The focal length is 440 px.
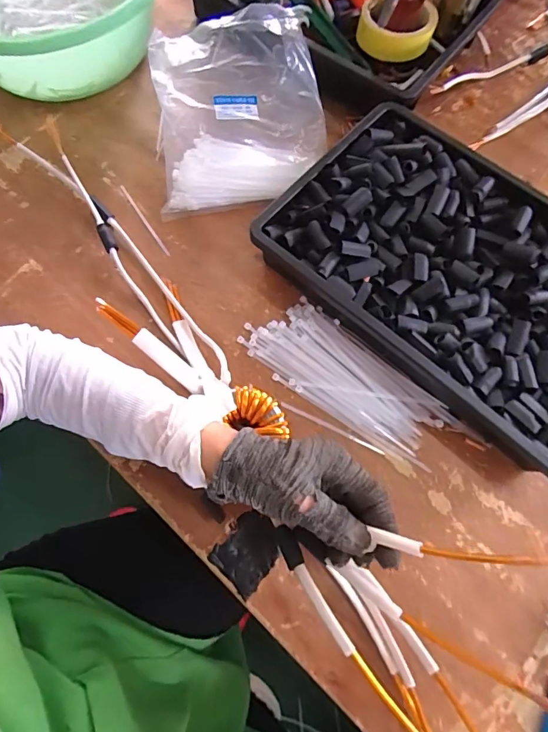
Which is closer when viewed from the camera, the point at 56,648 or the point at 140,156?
the point at 56,648

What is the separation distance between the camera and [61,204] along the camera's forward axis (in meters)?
0.49

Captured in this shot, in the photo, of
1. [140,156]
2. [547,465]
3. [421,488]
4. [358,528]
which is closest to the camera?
[358,528]

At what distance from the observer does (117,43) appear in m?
0.46

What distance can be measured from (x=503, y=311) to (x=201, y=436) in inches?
12.98

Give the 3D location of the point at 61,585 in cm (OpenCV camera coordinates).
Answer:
(-22.5, 22.8, 46.6)

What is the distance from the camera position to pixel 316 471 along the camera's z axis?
318 mm

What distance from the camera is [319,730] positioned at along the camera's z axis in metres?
0.99

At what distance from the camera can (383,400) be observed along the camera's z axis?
0.45 m

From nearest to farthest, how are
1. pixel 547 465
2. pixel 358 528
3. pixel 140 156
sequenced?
pixel 358 528, pixel 547 465, pixel 140 156

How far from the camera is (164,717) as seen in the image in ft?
1.53

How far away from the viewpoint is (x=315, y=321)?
0.47 metres

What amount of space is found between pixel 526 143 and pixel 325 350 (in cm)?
39.2

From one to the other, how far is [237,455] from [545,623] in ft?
1.02

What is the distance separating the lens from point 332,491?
32.5 centimetres

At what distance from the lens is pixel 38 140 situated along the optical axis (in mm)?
518

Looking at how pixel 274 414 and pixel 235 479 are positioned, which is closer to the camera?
pixel 235 479

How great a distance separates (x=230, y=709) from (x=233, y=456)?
0.40 meters

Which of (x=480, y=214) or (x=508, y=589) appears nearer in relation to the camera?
(x=508, y=589)

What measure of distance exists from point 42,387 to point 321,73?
0.50 m

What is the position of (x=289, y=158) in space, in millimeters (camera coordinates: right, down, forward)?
(17, -243, 490)

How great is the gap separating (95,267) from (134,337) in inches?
5.23

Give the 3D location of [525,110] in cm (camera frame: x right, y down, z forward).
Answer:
(32.4, -33.3, 56.5)
